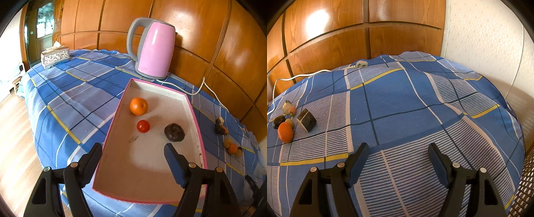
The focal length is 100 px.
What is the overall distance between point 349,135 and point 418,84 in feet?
0.513

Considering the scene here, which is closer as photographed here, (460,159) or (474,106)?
(460,159)

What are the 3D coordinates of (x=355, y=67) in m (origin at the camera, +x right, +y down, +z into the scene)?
(-0.134, -0.153, 0.273)

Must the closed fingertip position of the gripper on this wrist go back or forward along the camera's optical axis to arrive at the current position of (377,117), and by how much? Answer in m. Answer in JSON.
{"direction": "forward", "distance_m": 0.025}

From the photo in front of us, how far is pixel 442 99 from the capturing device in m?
0.189

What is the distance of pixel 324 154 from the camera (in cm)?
10.6

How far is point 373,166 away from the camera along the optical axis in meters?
0.103

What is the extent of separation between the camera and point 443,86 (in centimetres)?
18.6

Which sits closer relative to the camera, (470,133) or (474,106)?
(470,133)

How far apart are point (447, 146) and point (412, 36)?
467 millimetres

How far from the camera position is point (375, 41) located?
33.2 cm

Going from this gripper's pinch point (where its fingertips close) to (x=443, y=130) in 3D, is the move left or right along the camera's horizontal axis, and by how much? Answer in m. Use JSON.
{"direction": "right", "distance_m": 0.064}

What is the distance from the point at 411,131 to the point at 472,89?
0.163m

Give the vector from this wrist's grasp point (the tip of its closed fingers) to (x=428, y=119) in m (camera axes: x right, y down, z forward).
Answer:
(0.045, -0.032, 0.024)

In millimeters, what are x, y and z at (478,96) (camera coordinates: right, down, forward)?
(169, -43, 164)

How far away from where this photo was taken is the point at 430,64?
12.83 inches

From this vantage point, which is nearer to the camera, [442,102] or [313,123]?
[313,123]

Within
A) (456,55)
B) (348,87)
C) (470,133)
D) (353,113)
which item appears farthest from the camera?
(456,55)

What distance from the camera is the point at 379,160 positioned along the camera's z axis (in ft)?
0.356

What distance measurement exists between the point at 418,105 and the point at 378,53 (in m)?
0.343

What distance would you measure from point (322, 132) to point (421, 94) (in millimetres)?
191

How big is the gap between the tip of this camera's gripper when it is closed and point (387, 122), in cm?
3.8

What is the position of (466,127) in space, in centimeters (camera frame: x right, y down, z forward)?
(10.4, 1.6, 13.0)

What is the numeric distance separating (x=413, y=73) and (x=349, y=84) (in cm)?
15.0

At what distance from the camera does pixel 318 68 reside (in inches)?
11.77

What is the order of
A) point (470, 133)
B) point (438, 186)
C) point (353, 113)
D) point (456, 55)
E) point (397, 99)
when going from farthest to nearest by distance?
1. point (456, 55)
2. point (397, 99)
3. point (353, 113)
4. point (470, 133)
5. point (438, 186)

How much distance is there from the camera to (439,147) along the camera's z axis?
121 millimetres
